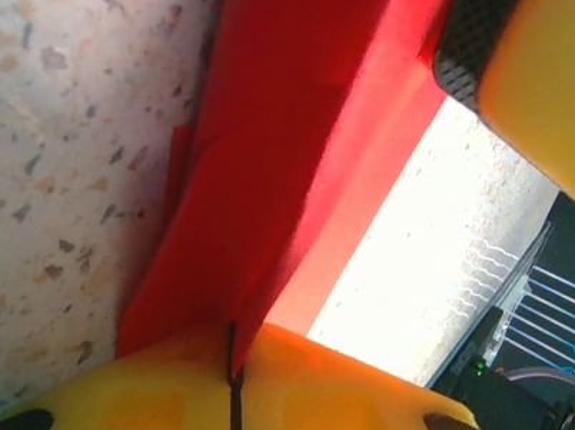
From the jaws, how far left or right is the paper at (329,47) (centimetres)? Format: JSON Count right as positive. Answer: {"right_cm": 1}
In the wrist cam, what up/down offset separates the end effector's pointing axis from the paper at (329,47) (centimetres)? Format: JSON Positive means up. Answer: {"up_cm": 5}
